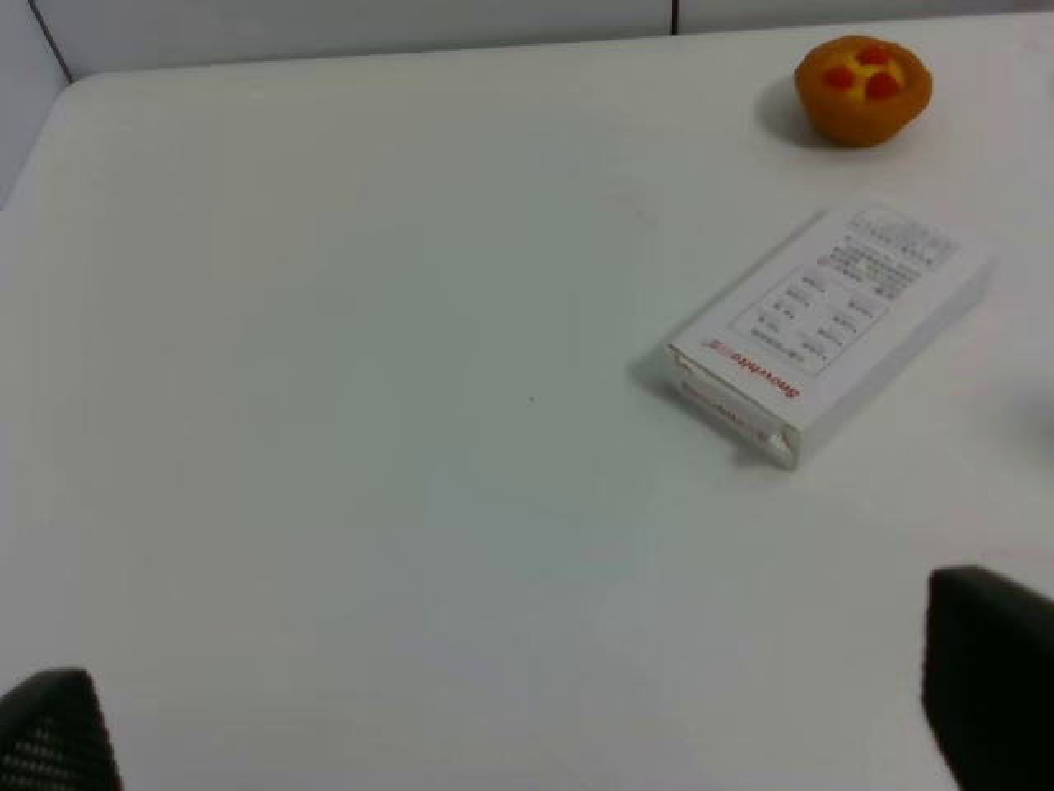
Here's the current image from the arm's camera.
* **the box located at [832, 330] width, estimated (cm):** 8.2
